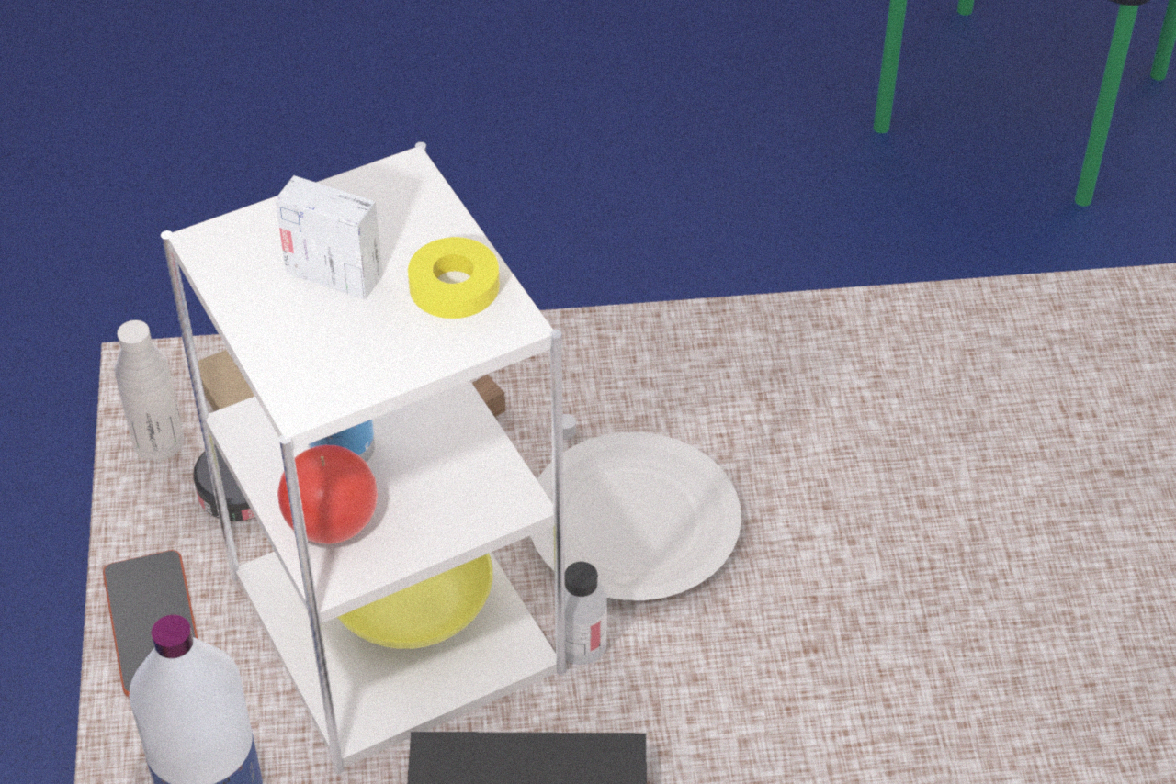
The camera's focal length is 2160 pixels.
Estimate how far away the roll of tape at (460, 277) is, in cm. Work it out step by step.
True size ≈ 7.0 cm
Endpoints: (408, 277), (499, 277)
Size in pixels = 499 − 408 = 91 px
Depth = focal length × true size / size in pixels = 2160 × 7.0 / 91 = 166.2 cm
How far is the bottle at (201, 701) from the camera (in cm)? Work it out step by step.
True size ≈ 8.6 cm
Endpoints: (134, 716), (243, 693)
Size in pixels = √((243 − 134)² + (716 − 693)²) = 111 px
Depth = focal length × true size / size in pixels = 2160 × 8.6 / 111 = 167.4 cm
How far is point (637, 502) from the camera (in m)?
2.13
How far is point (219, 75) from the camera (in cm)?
394.4
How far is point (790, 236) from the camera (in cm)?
366.9
